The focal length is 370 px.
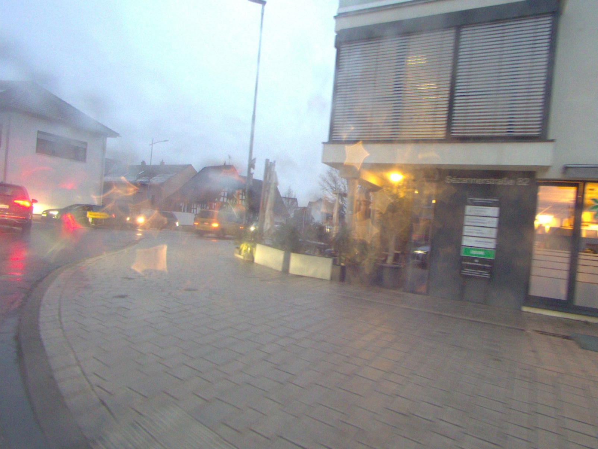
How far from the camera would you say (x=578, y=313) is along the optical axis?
7009mm

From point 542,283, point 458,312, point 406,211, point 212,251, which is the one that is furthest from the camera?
point 212,251

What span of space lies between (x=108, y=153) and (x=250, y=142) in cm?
2806

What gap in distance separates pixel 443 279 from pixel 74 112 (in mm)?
35445

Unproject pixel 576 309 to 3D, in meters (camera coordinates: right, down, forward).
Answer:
(5.72, 1.68, 7.20)

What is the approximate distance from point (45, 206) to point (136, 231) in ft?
39.2

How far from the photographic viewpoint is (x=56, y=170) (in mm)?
31551

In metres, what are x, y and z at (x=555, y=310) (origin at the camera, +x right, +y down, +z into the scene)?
(5.29, 1.71, 7.24)

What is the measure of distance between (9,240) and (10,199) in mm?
1324

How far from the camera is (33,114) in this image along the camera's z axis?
29494mm

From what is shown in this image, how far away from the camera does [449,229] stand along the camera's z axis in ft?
27.3

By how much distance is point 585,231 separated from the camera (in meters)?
7.32

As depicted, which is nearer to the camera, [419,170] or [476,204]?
[476,204]

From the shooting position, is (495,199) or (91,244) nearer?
(495,199)

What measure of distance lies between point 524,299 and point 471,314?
166 cm

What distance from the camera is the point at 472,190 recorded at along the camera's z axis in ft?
26.7

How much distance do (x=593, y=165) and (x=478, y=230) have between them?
8.00 ft

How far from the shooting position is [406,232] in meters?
10.2

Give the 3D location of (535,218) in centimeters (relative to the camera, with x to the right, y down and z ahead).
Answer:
(513, -13, 768)

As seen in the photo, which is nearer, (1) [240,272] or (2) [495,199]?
(2) [495,199]

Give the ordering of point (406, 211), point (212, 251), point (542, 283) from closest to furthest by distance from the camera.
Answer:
point (542, 283) < point (406, 211) < point (212, 251)

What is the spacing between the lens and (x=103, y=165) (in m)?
35.0

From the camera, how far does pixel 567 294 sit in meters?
7.32
